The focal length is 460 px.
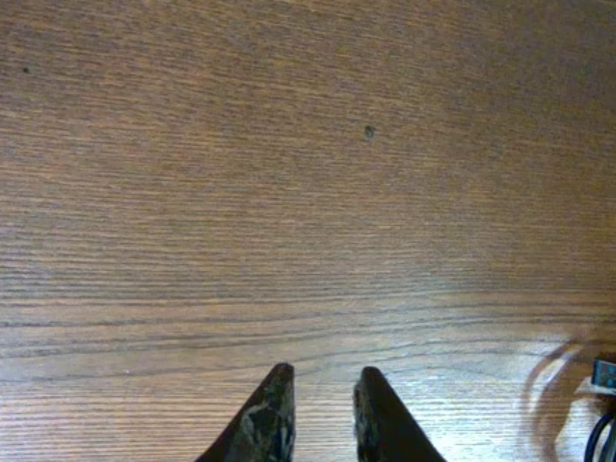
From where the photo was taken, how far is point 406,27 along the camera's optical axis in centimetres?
17.1

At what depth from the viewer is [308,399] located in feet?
0.631

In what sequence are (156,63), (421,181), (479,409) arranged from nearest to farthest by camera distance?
(156,63) < (421,181) < (479,409)

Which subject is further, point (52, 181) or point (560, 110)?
point (560, 110)

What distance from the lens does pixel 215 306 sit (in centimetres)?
17.9

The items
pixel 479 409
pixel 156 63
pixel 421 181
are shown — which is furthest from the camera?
pixel 479 409

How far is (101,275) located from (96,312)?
0.56 inches

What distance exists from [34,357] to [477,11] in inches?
8.40

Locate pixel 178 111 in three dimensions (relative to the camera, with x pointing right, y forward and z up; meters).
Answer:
(-0.046, 0.165, 0.043)

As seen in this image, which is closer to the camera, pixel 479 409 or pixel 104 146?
pixel 104 146

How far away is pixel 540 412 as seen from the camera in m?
0.213

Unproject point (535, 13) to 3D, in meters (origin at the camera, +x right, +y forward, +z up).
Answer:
(0.092, 0.178, 0.089)

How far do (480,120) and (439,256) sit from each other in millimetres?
59

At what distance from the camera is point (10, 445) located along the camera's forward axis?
0.177 meters

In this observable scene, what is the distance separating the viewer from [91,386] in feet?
0.583

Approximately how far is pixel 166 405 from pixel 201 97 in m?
0.119

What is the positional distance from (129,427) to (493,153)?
0.602ft

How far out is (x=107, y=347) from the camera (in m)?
0.176

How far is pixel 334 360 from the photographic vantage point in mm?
191

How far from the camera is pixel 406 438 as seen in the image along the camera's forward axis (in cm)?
6.3

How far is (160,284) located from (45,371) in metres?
0.053

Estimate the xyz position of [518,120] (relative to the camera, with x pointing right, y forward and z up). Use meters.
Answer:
(0.088, 0.185, 0.046)

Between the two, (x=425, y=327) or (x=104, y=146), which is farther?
(x=425, y=327)
